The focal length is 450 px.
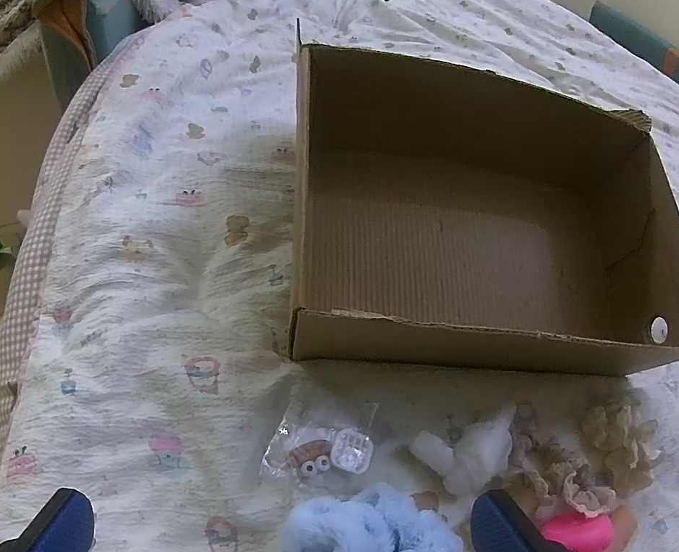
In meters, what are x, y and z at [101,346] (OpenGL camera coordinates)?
(-0.144, -0.039, -0.241)

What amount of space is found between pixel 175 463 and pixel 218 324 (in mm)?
95

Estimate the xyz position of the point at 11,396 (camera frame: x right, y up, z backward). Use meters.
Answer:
(-0.259, -0.085, -0.274)

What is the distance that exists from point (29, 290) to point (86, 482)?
198 millimetres

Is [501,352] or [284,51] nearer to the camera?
[501,352]

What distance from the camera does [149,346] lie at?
9.79 inches

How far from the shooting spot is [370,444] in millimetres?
228

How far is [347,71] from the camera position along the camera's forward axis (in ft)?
0.92

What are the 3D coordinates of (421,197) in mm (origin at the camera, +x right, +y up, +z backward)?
(65, 63, -348)

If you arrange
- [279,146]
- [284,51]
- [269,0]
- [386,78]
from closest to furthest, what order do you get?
[386,78]
[279,146]
[284,51]
[269,0]

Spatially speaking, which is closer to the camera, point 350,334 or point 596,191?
point 350,334

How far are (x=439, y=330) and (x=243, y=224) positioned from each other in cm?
19.4

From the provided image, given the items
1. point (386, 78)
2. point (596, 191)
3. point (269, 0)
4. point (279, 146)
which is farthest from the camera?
point (269, 0)

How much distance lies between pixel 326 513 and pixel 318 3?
1009mm

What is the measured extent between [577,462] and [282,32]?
782 millimetres

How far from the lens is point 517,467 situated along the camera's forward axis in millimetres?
230

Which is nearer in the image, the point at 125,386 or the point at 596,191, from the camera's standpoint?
the point at 125,386

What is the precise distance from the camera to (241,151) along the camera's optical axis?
1.359ft

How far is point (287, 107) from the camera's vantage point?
51.4 centimetres

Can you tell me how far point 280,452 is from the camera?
0.21 meters

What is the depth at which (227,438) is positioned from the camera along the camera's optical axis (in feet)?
0.73

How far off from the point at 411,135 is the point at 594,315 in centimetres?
20.7

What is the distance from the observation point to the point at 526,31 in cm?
105.6
